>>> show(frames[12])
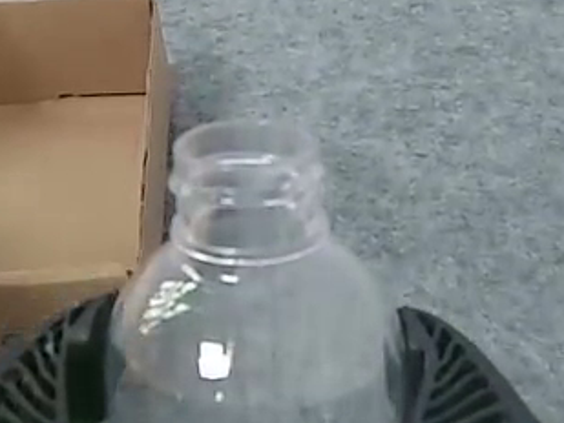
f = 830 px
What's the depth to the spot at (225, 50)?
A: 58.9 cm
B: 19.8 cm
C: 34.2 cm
C
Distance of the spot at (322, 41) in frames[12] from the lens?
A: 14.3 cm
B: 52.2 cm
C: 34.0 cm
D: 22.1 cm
C
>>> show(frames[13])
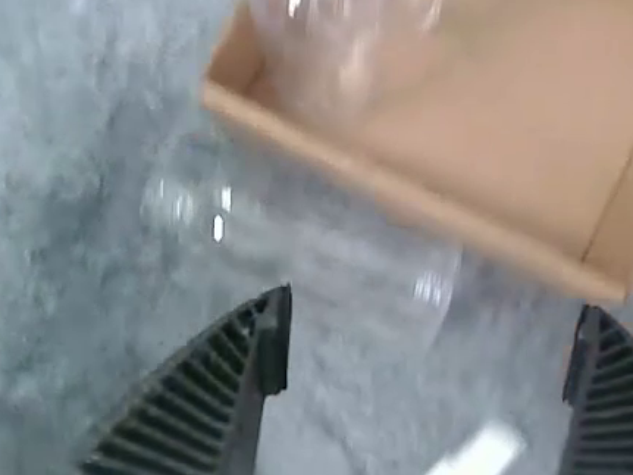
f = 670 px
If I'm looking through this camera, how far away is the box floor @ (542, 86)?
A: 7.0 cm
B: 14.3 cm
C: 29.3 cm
C
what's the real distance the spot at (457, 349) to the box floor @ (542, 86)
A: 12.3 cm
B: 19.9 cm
A
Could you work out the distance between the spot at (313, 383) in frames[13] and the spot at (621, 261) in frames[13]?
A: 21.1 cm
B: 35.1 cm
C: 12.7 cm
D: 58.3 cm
C
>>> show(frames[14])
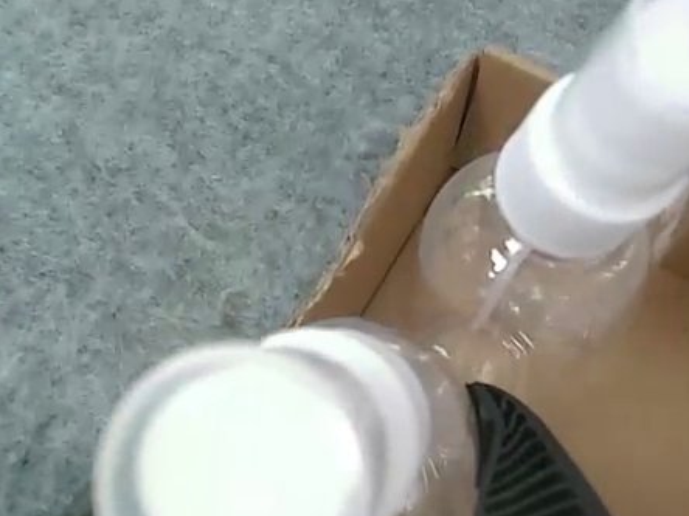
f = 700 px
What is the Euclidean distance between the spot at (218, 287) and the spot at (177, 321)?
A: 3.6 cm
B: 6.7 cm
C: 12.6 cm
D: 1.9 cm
D
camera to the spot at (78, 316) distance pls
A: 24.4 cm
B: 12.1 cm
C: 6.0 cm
A
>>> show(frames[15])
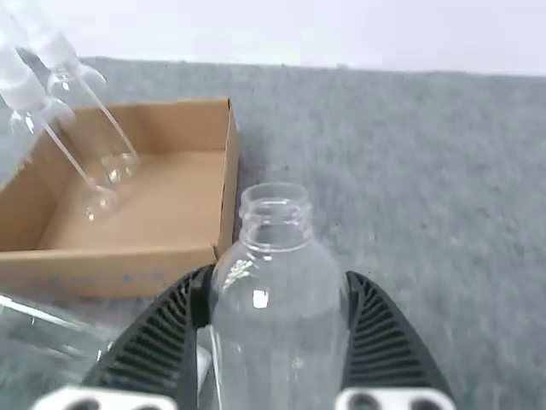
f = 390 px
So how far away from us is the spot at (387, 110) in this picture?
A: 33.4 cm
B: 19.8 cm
A
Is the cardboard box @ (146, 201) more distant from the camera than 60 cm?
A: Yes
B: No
B
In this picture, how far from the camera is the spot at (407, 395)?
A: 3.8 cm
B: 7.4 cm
B
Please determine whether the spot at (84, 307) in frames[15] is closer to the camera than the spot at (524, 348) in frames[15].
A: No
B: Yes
A
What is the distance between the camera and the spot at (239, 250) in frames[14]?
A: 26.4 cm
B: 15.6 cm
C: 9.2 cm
A
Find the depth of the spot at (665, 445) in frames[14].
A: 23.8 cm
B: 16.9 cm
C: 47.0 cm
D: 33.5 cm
A
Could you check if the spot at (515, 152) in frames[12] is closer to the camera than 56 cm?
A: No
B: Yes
B
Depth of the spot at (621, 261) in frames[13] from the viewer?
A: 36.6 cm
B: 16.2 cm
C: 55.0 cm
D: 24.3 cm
D
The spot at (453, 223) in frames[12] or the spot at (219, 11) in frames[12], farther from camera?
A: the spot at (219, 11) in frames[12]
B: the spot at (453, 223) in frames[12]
A
